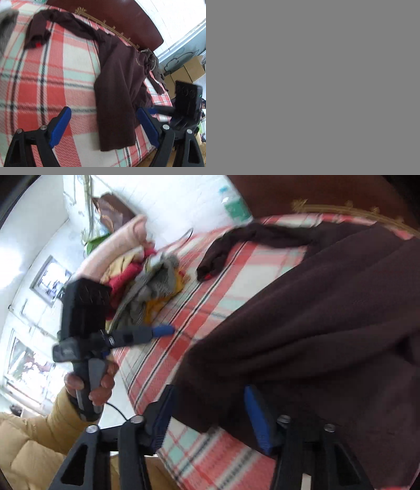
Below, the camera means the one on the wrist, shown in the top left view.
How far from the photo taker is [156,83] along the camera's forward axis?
0.484 metres

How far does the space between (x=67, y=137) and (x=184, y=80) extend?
4.967 feet

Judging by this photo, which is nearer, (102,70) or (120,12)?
(102,70)

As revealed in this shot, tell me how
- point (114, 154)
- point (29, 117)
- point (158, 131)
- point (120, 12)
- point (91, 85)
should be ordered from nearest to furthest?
point (158, 131) → point (29, 117) → point (114, 154) → point (91, 85) → point (120, 12)

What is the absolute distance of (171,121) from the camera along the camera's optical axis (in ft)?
0.491

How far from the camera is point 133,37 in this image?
21.75 inches

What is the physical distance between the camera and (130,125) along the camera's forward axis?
0.471 ft

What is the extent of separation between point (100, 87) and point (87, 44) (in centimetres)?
15.3

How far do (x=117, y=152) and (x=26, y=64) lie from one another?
225 millimetres

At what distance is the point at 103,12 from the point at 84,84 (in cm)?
41.9

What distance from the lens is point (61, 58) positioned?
17.6 centimetres

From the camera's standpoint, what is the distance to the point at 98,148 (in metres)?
0.128

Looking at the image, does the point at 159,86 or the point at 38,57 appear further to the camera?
the point at 159,86

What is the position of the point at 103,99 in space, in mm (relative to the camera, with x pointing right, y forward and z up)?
(1, 173, -29)

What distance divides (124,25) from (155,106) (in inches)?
19.15

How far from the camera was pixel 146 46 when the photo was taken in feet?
2.138

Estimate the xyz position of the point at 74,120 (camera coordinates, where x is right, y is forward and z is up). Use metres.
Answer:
(-0.043, 0.133, -0.056)

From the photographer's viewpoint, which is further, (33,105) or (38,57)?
(38,57)

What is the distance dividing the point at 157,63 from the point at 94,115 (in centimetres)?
68.9

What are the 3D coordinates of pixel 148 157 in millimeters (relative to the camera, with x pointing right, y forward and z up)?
(119, 173, -197)

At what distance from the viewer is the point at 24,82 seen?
105 millimetres

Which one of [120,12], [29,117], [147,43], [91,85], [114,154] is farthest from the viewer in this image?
[147,43]

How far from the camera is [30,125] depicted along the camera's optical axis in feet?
0.278
